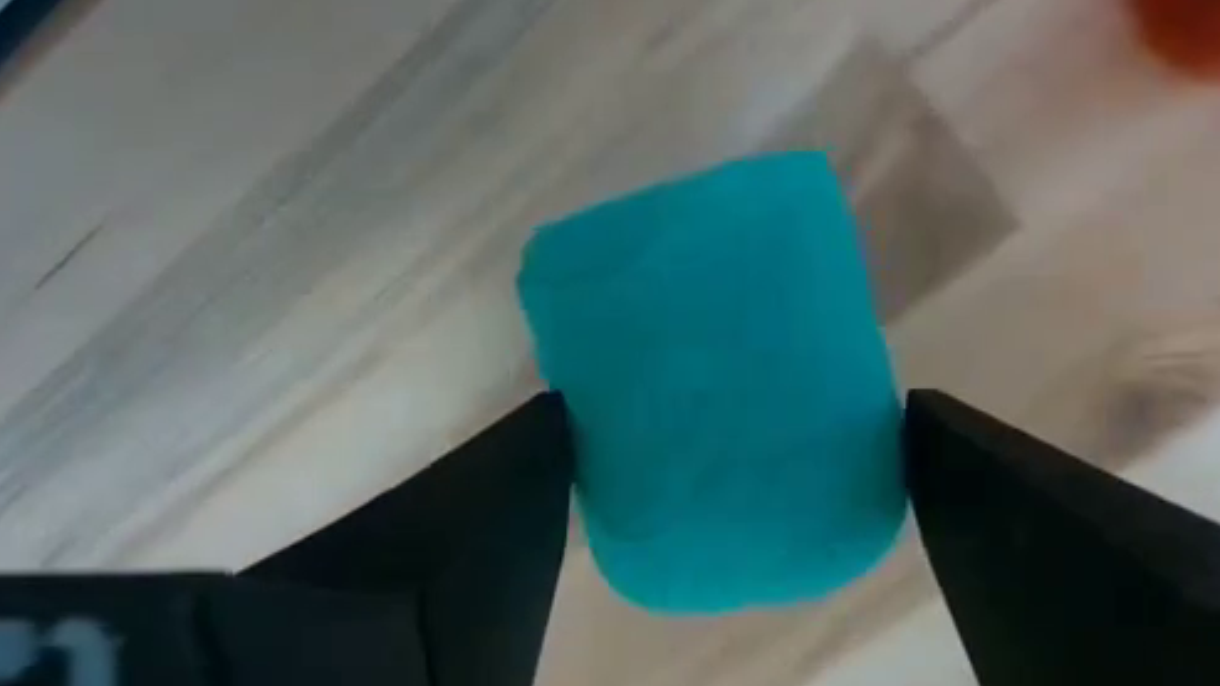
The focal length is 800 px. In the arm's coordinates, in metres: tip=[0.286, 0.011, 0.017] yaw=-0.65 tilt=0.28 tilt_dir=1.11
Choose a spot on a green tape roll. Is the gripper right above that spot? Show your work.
Green tape roll: at (718, 417)
Going straight down, the gripper lands at: (748, 427)
Gap right in the image ≈ -0.004 m
Gap up in the image ≈ 0.003 m
Image right, in the arm's axes = (cos(yaw), sin(yaw)) = (cos(-0.65), sin(-0.65)) = (0.796, -0.605)
Image up, in the arm's axes = (-sin(yaw), cos(yaw)) = (0.605, 0.796)
Move = gap right · image right + gap up · image up = -0.004 · (0.796, -0.605) + 0.003 · (0.605, 0.796) = (-0.001, 0.005) m
New position = tip + move = (0.286, 0.011) + (-0.001, 0.005) = (0.285, 0.016) m
Distance to move = √((-0.001)² + 0.005²) = 0.005 m
Lined up (within 0.02 m)? 0.005 < 0.02, so yes
